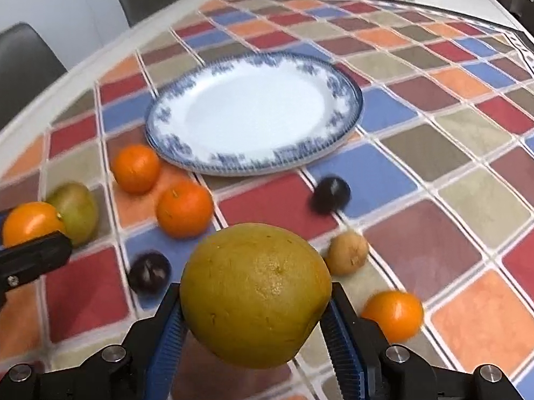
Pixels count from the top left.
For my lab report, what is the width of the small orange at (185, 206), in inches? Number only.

1.5

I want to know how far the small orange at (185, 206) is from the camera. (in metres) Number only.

0.212

